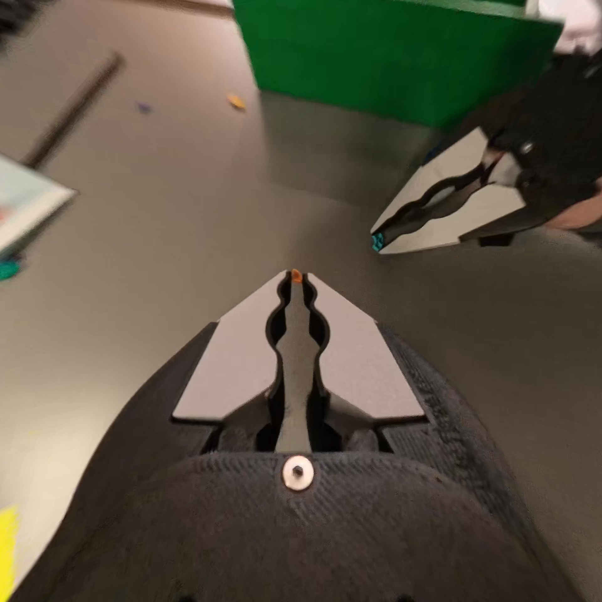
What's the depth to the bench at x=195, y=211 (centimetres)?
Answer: Around 25.7 cm.
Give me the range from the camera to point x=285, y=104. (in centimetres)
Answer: Around 30.4 cm.
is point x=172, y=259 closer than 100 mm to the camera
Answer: No.
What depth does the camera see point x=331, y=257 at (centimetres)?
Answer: Around 23.8 cm.
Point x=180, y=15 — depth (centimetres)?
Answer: Around 36.5 cm.
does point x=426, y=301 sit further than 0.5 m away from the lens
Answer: No.
